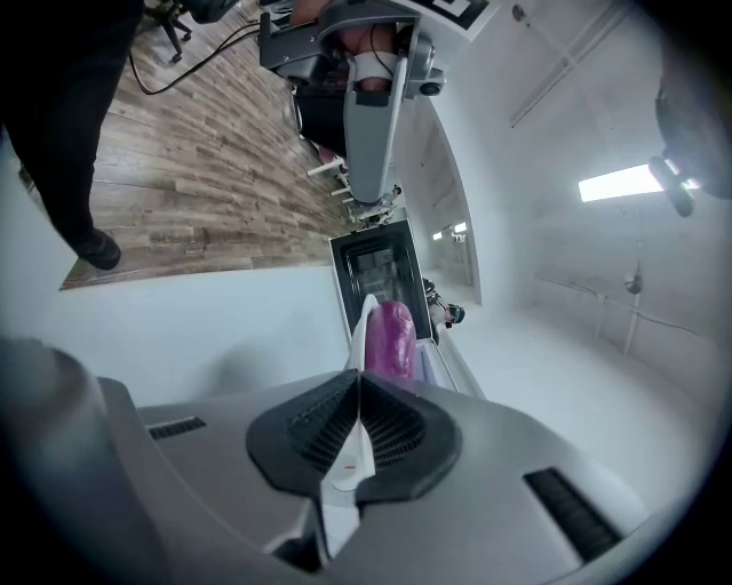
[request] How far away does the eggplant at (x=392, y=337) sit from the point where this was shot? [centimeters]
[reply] 13.8 cm
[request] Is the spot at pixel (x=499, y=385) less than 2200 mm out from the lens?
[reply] yes
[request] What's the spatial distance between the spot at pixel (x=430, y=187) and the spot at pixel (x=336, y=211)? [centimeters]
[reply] 278.2 cm
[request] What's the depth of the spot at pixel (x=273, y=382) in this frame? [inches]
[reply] 8.3 in
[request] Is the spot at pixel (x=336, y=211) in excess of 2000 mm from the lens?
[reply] yes
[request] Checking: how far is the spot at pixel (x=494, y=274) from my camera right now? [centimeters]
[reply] 226.7 cm
